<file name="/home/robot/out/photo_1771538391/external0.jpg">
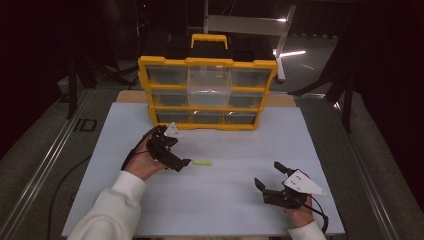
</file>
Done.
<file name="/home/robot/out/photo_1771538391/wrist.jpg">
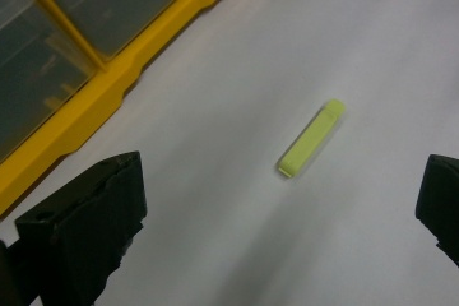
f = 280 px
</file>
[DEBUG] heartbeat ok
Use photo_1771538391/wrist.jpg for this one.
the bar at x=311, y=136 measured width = 1.4 centimeters
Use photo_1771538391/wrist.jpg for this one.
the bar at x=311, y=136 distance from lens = 19.6 centimeters
